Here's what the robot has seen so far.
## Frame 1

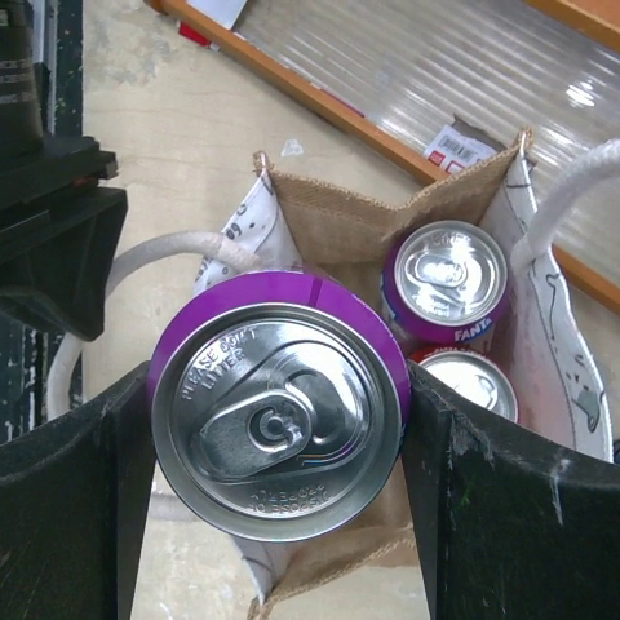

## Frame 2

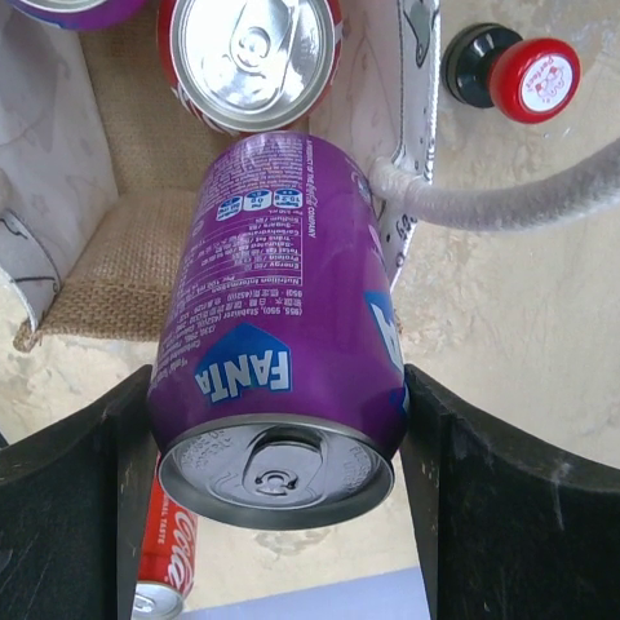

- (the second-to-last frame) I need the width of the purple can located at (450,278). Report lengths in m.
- 0.060 m
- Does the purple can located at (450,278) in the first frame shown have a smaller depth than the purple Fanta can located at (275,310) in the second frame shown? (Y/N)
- N
